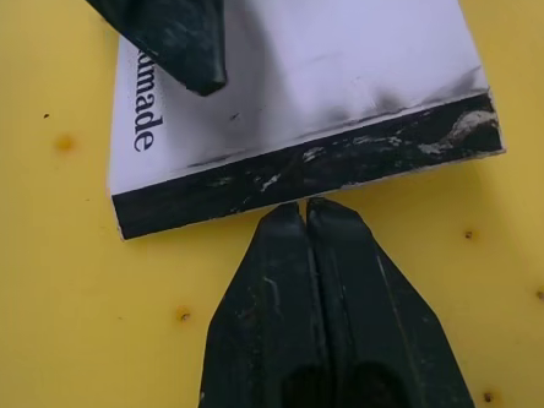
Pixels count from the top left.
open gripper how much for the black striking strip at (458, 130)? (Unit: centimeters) roughly 1.1 centimeters
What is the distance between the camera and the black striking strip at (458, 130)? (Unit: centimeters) I'd estimate 9.1 centimeters.
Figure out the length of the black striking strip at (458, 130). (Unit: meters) 0.083 meters.
